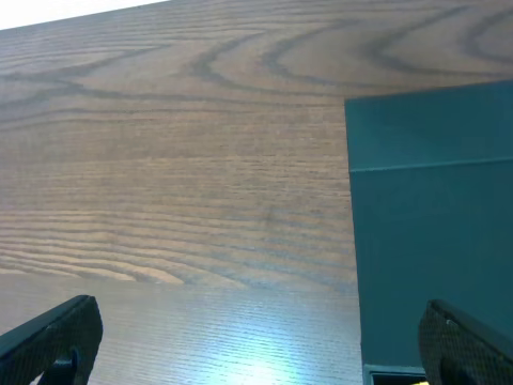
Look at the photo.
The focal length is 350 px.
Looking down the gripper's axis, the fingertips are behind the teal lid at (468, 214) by 0.186 m.
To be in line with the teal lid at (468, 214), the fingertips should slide 0.181 m to the right.
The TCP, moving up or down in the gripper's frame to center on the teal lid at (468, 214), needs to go 0.074 m down.
